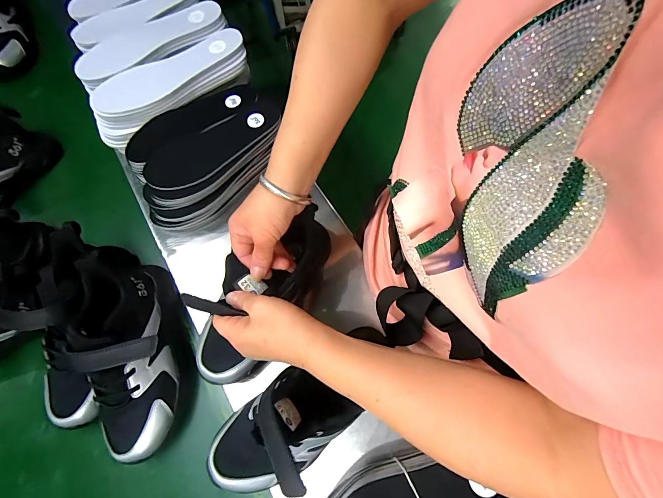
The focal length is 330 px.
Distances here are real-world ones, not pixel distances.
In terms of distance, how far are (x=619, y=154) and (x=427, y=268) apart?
14.2 centimetres

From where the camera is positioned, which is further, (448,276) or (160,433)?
(160,433)

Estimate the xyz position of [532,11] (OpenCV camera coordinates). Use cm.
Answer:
(8.6, -10.2, 14.3)

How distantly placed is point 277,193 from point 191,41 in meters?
0.383

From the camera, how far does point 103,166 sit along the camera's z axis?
1.801ft

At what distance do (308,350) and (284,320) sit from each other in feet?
0.103

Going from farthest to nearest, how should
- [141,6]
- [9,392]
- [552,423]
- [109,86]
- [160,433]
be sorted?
[141,6] → [109,86] → [9,392] → [160,433] → [552,423]

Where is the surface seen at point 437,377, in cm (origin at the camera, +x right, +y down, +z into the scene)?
(7.7, 9.3, 24.0)

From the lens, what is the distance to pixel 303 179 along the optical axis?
12.23 inches

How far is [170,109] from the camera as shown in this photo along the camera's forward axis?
48.4 centimetres

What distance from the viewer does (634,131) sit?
122 millimetres

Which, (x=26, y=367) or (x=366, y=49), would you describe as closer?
(x=366, y=49)

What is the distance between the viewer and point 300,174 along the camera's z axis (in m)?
0.305

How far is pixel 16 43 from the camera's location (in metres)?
0.618

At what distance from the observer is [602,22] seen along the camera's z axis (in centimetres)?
12.3

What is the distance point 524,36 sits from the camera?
148mm

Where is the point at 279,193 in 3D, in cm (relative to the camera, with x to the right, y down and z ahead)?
(-4.8, -5.1, 30.8)

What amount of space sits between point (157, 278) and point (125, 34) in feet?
1.323

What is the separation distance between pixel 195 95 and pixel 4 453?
0.518 metres

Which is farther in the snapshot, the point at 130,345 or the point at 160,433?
the point at 160,433

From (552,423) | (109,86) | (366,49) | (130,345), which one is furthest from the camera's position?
(109,86)

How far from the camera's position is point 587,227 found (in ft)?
0.454

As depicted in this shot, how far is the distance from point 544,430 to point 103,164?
66.3 centimetres
